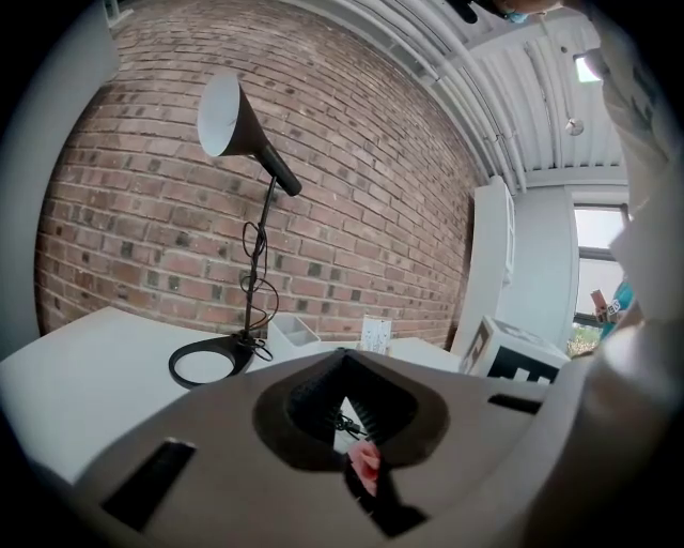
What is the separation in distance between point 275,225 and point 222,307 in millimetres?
270

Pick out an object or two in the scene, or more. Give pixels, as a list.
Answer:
- cloth (366, 468)

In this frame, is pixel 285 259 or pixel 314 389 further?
pixel 285 259

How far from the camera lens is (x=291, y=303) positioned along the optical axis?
1.548ft

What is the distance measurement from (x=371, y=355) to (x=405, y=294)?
711mm

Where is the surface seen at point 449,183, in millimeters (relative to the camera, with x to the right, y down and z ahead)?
(737, -614, 920)

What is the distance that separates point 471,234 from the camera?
1.19 m

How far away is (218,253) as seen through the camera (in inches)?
14.05

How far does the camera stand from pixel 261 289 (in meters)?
0.42

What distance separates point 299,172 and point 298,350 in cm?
49.1

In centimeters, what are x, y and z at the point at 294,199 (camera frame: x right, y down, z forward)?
(-14.5, -21.5, 44.5)

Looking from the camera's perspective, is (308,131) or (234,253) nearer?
(234,253)

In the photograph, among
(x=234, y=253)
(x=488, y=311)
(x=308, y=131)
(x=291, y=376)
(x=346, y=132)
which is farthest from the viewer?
(x=488, y=311)

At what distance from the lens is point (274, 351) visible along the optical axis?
0.35 metres

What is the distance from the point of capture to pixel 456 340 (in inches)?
38.02

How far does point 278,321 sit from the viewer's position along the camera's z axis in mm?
406

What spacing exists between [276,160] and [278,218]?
6.58 inches

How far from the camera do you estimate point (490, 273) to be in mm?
882
